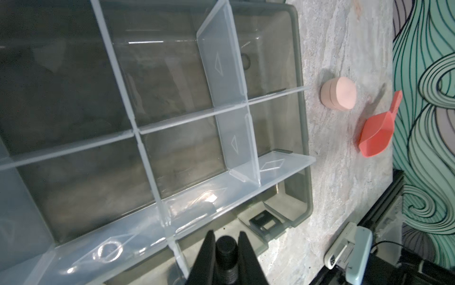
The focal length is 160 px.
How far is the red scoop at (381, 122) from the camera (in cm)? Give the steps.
Physical size: about 5.1 cm
Edges: (368, 118), (394, 127)
Size in the image = sqrt((394 - 368)^2 + (127 - 118)^2) = 28 px
Distance = focal length * physical size / size in the image = 160 * 5.1 / 28 = 29.1 cm
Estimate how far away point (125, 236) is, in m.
0.11
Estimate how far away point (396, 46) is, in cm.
38.8
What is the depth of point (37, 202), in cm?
10.8
